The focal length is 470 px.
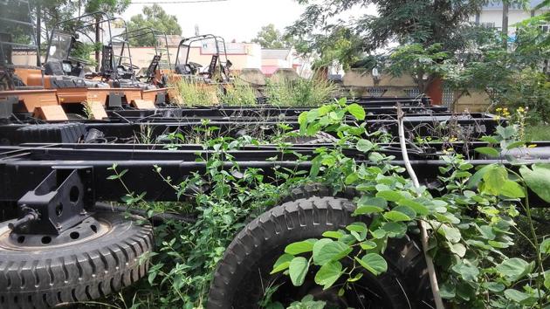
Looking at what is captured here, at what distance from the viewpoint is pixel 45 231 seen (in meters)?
2.33

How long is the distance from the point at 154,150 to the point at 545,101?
11.9 m

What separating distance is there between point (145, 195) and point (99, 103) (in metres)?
4.56

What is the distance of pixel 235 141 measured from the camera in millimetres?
2803

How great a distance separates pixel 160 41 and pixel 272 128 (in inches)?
543

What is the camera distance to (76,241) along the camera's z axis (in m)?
2.38

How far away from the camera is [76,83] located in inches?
281

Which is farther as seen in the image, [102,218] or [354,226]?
[102,218]

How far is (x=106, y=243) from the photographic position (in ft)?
7.73

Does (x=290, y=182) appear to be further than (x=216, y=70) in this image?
No

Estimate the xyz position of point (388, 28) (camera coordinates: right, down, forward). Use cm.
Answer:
(367, -409, 1526)

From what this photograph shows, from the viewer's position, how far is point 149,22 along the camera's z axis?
63375 mm

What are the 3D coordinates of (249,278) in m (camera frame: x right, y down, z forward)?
(-0.11, 0.55, 2.09)

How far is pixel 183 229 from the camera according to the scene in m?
2.74

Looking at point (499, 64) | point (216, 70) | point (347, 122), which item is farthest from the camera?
point (216, 70)

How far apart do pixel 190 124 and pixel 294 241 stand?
2.48 meters

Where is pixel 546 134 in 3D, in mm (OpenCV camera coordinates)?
(5444, -393, 9414)

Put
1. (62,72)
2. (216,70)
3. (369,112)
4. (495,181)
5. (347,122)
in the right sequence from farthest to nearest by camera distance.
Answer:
(216,70), (62,72), (369,112), (347,122), (495,181)

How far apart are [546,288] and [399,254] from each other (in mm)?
525

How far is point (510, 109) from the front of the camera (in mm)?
11891

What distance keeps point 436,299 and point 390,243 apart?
0.28 meters

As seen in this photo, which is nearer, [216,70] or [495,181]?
[495,181]

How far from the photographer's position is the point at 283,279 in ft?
7.00
